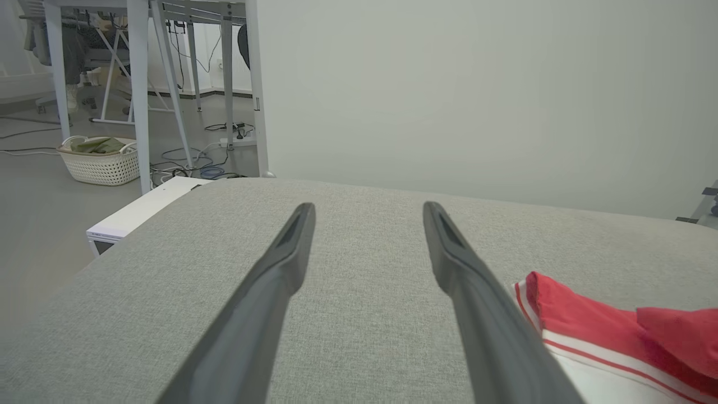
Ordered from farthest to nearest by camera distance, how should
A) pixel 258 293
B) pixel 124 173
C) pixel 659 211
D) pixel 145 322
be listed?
pixel 124 173 → pixel 659 211 → pixel 145 322 → pixel 258 293

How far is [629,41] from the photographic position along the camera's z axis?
1.765 ft

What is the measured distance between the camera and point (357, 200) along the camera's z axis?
0.465 metres

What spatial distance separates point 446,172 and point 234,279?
599 mm

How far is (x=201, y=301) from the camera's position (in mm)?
267

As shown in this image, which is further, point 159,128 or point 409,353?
point 159,128

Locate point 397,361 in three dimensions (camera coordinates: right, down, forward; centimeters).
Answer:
(3.4, 14.2, 22.8)

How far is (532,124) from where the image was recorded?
25.38 inches

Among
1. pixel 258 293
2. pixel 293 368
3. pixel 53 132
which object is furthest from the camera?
pixel 53 132

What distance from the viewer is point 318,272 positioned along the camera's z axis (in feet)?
1.002

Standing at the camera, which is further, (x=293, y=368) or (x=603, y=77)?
(x=603, y=77)

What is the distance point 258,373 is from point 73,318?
0.320 metres

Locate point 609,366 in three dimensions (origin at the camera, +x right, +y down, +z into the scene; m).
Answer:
(0.211, 0.145, 0.215)

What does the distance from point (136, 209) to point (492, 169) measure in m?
0.977

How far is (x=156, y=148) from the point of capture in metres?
1.594

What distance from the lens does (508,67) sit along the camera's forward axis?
1.970 ft

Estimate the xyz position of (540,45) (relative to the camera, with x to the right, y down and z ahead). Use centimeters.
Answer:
(39.2, -31.7, 57.1)

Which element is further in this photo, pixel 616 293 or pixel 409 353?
pixel 616 293

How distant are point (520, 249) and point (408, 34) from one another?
50.3 centimetres

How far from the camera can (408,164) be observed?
0.743 meters

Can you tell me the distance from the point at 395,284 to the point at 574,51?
2.111 ft

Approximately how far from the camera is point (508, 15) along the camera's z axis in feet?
1.826

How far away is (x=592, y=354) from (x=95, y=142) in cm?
176.8
